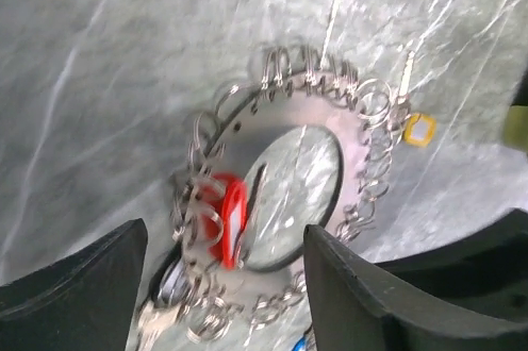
- Hauling the blue-tagged key seen at (302,347) over to the yellow-tagged key seen at (418,132), which side of the blue-tagged key seen at (302,347) is the leading side, right or left?
- Right
- Suppose the image is rotated so its left edge becomes the top edge. Would the blue-tagged key seen at (302,347) be below or above the thin silvery key seen at (153,320)?
- Below
- To separate the yellow-tagged key seen at (418,132) from the thin silvery key seen at (153,320) by inserting the gripper between them, on which side of the thin silvery key seen at (153,320) does it enter in the image, left or right?
- Right
- If the thin silvery key seen at (153,320) gets picked up only if it is not closer to the camera than the yellow-tagged key seen at (418,132), does the thin silvery key seen at (153,320) get picked up?
- No
- Advising a photographer using on-camera flash on two matching objects: which risks being overexposed, the thin silvery key seen at (153,320) or the yellow-tagged key seen at (418,132)?
- The thin silvery key
